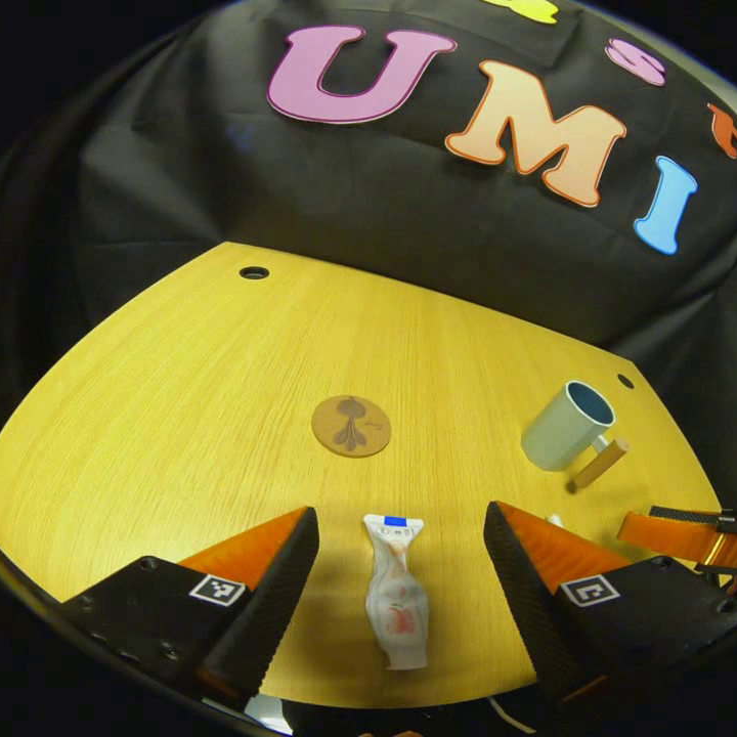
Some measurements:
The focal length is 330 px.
**Question:** Not the length, the width: how wide is the round brown coaster at (351, 426)? Measure in m.
**Answer:** 0.080

**Question:** Next: the pale blue cup at (567, 426) or the yellow wooden desk at (180, 409), which is closer to the camera?
**Answer:** yellow wooden desk

**Question:** Which object, the round brown coaster at (351, 426) or the white toothpaste tube at (395, 594), has more distance to the camera?
**Answer:** round brown coaster

